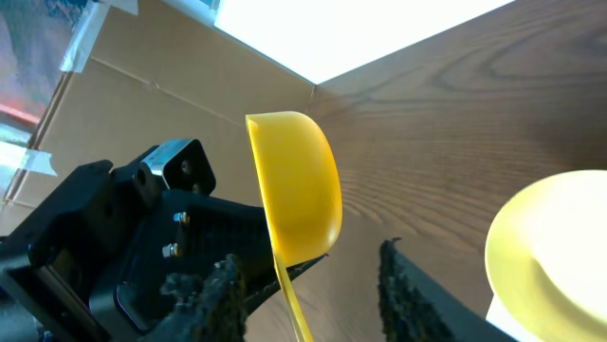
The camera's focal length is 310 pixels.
fingers to the glossy yellow scoop at column 291, row 150 forward along the approach axis: 4.3 cm
the glossy yellow scoop at column 291, row 150 offset from gripper (L/R): left: 0.4 cm
gripper line to the glossy yellow scoop at column 291, row 150, vertical (wrist cam): up: 2.7 cm
